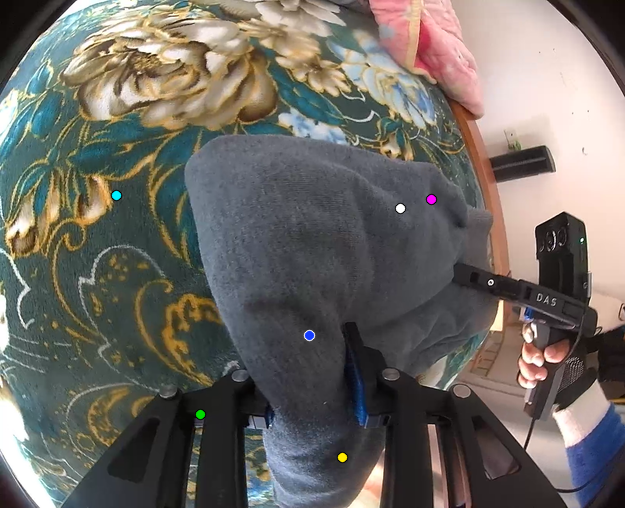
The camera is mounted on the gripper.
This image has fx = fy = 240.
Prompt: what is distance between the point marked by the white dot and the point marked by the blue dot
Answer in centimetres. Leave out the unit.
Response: 7.9

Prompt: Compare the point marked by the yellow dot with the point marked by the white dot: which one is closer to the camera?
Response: point marked by the yellow dot

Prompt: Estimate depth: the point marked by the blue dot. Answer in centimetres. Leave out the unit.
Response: 8.7

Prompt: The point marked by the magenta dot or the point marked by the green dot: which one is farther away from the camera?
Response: point marked by the magenta dot

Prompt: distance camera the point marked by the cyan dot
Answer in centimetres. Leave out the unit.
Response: 10.9

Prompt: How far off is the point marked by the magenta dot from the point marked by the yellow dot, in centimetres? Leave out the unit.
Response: 15.2

